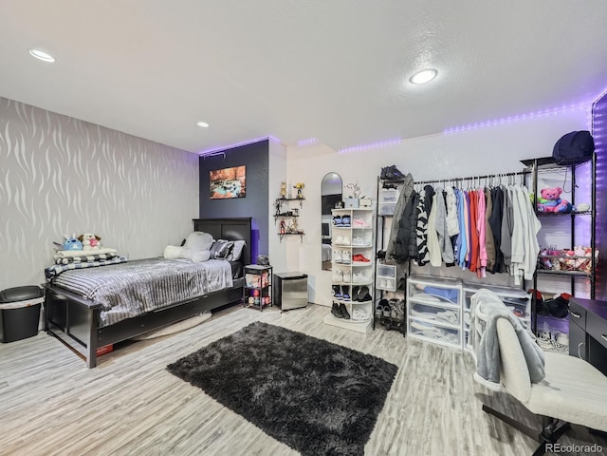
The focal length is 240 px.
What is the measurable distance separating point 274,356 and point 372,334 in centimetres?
124

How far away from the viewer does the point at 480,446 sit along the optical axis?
1.42 m

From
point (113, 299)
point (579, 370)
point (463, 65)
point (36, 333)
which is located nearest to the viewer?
point (579, 370)

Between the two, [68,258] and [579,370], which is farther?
[68,258]

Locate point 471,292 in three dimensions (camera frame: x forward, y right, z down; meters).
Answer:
(2.57, 1.81, 0.69)

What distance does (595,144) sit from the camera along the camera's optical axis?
2211mm

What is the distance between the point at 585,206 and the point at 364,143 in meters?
2.35

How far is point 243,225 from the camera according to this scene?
13.3ft

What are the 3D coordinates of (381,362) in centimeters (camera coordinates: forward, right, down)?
(226, 74, 126)

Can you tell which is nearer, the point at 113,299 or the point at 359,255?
the point at 113,299

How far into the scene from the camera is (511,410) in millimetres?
1697

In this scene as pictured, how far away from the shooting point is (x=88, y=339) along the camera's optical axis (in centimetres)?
220

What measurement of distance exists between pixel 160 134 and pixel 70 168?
4.01 feet

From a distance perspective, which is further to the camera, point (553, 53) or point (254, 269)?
point (254, 269)

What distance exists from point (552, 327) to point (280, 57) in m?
3.61

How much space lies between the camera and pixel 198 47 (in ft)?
5.55

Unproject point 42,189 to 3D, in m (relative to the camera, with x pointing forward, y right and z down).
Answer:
(2.98, -3.25, -0.48)

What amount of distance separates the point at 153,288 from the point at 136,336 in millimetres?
587

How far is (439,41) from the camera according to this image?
157 centimetres

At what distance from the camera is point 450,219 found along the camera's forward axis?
8.53ft

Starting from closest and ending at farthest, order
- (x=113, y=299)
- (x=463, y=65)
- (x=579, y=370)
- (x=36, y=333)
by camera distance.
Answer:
(x=579, y=370) → (x=463, y=65) → (x=113, y=299) → (x=36, y=333)

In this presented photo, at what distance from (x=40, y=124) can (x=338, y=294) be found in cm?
426

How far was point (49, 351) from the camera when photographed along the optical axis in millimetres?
2438
